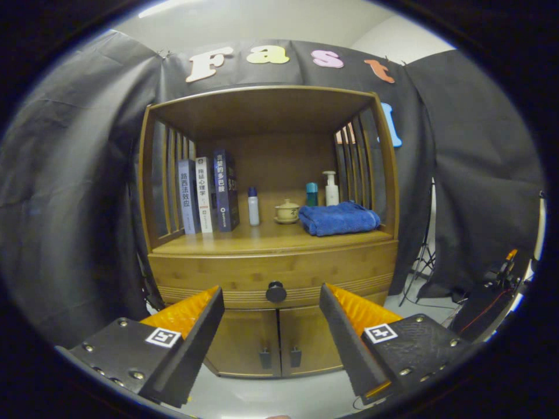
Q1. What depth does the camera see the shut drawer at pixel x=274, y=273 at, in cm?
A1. 33.5

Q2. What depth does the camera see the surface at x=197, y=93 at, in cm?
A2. 69.2

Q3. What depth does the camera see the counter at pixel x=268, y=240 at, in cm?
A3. 40.8

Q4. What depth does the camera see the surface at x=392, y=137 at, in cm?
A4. 78.0

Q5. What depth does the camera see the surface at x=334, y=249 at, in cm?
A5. 34.7

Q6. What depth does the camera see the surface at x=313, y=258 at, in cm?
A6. 33.8

